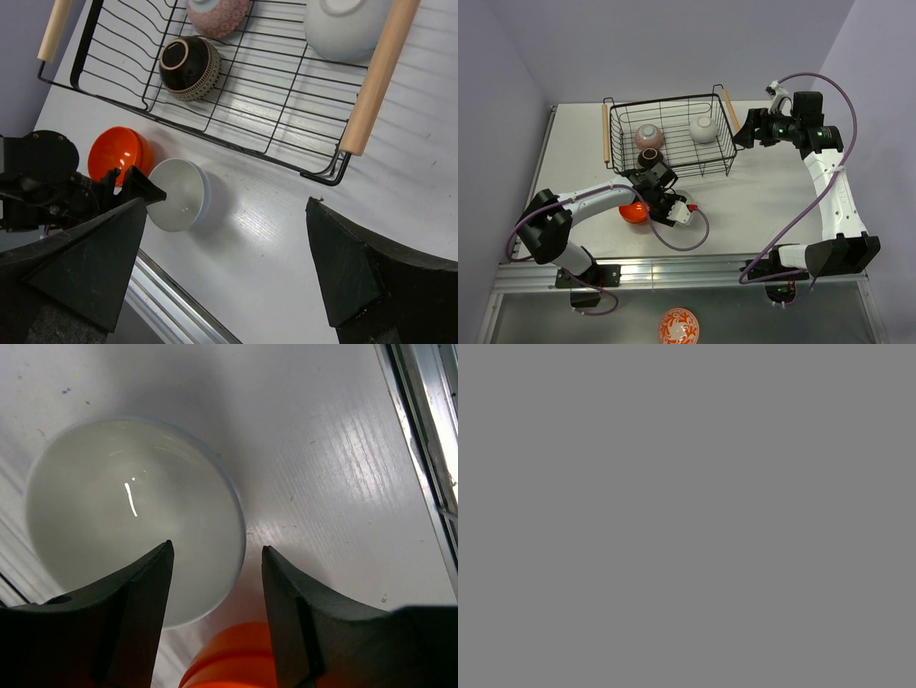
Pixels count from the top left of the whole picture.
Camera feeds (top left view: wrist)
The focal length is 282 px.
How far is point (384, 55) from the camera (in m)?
0.21
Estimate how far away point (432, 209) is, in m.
0.35
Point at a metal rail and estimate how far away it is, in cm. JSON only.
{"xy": [185, 309], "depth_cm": 49.1}
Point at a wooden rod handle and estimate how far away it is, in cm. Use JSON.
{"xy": [376, 80], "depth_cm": 21.2}
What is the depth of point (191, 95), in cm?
47.4
